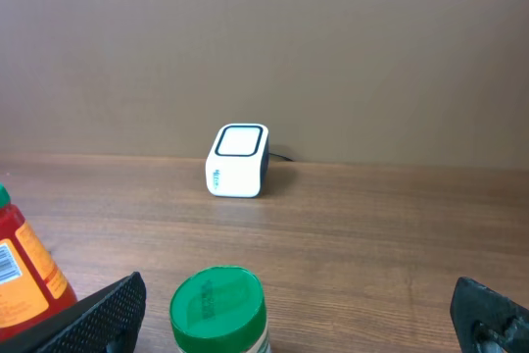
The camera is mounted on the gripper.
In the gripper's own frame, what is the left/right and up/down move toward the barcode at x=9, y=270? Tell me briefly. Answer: Move 219 mm to the left and 92 mm down.
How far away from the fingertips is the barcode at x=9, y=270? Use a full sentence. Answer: The gap from the gripper tips to the barcode at x=9, y=270 is around 263 mm.
